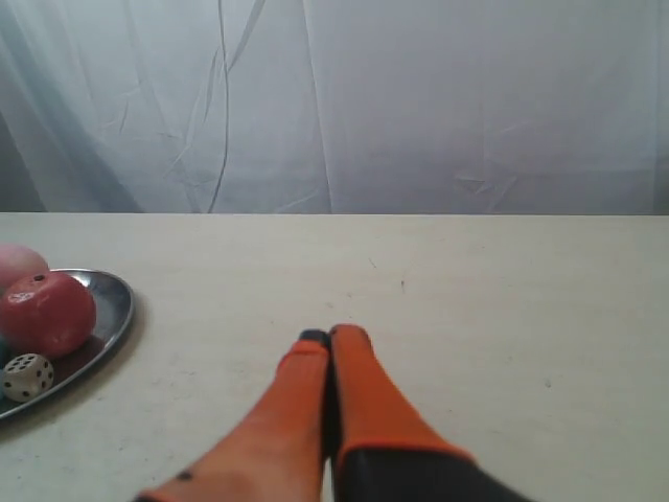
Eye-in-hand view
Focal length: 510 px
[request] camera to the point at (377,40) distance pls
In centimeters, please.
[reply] Approximately 71.5 centimetres
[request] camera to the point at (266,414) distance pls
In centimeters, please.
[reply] Approximately 8.0 centimetres
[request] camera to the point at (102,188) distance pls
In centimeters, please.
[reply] Approximately 93.4 centimetres
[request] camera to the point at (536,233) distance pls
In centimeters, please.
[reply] Approximately 61.0 centimetres
